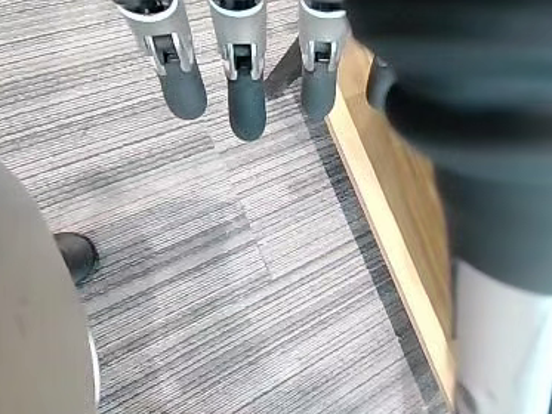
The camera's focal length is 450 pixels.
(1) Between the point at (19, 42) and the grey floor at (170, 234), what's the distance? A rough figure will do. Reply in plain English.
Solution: About 29 cm.
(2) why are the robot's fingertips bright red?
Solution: they're not, they're dark grey
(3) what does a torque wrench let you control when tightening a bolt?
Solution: how much turning force you apply
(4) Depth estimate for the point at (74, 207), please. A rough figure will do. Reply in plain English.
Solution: That's 53 cm.
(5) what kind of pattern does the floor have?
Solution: thin, uneven stripes
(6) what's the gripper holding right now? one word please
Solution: nothing
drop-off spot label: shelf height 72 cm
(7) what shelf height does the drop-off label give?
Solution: the label gives a shelf height of 72 cm.
